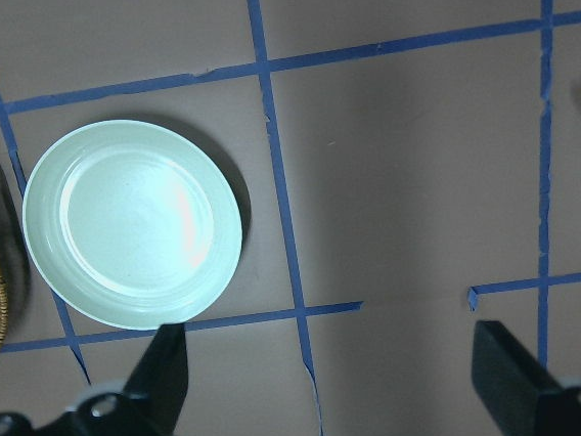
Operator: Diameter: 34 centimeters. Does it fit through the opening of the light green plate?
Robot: nope
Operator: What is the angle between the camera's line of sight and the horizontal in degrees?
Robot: 72
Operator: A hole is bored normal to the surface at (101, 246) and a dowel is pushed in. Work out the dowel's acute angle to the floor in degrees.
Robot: 88
